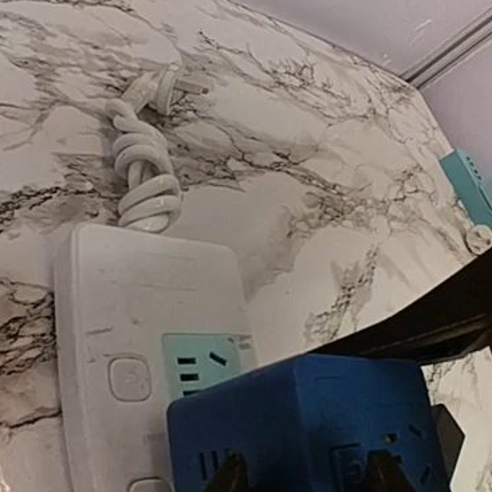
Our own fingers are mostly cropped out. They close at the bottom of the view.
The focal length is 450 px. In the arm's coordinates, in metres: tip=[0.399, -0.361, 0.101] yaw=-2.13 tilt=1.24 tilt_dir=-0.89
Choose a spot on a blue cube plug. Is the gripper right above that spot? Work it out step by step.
Blue cube plug: at (306, 416)
Going straight down, the gripper lands at: (309, 472)
Gap right in the picture ≈ -0.006 m
Gap up in the picture ≈ 0.011 m
Picture right, in the arm's axes = (cos(yaw), sin(yaw)) = (cos(-2.13), sin(-2.13)) = (-0.531, -0.848)
Picture up, in the arm's axes = (-sin(yaw), cos(yaw)) = (0.848, -0.531)
Move = gap right × picture right + gap up × picture up = -0.006 × (-0.531, -0.848) + 0.011 × (0.848, -0.531) = (0.013, -0.001) m
New position = tip + move = (0.399, -0.361) + (0.013, -0.001) = (0.412, -0.362) m
Length of the move = √(0.013² + (-0.001)²) = 0.013 m
Lined up (within 0.02 m)? 0.013 < 0.02, so yes
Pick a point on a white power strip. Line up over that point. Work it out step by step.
White power strip: at (130, 287)
Going straight down, the gripper lands at: (309, 472)
Gap right in the picture ≈ -0.027 m
Gap up in the picture ≈ 0.068 m
Picture right, in the arm's axes = (cos(yaw), sin(yaw)) = (cos(-2.13), sin(-2.13)) = (-0.531, -0.848)
Picture up, in the arm's axes = (-sin(yaw), cos(yaw)) = (0.848, -0.531)
Move = gap right × picture right + gap up × picture up = -0.027 × (-0.531, -0.848) + 0.068 × (0.848, -0.531) = (0.072, -0.013) m
New position = tip + move = (0.399, -0.361) + (0.072, -0.013) = (0.471, -0.374) m
Length of the move = √(0.072² + (-0.013)²) = 0.073 m
Lined up before moving (within 0.02 m)? 0.073 ≥ 0.02, so no
